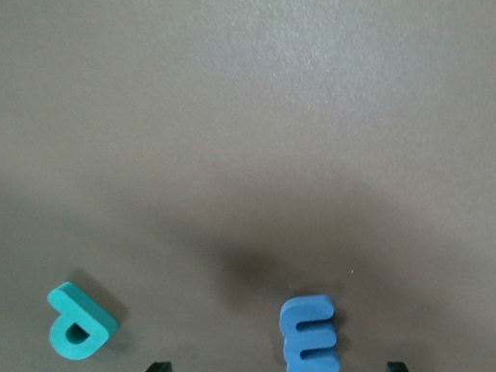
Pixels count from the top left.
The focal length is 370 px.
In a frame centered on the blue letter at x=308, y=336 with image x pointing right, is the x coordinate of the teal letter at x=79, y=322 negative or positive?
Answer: Negative.
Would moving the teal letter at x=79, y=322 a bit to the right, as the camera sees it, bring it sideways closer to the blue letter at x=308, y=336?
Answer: Yes.
